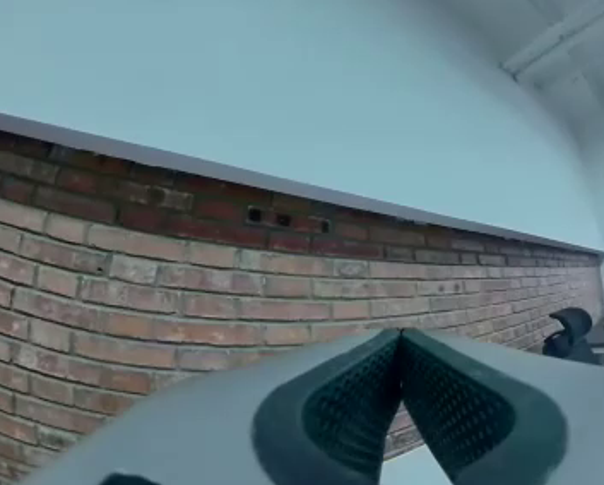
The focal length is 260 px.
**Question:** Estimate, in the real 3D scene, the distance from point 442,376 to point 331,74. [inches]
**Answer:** 32.1 in

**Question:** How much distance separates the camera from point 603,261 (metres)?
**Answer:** 1.355 m

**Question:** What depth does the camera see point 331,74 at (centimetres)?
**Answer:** 68.3 cm

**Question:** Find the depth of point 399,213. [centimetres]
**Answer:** 72.0 cm

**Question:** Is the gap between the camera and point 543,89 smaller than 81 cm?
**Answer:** No

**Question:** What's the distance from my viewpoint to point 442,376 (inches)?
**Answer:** 3.1 in

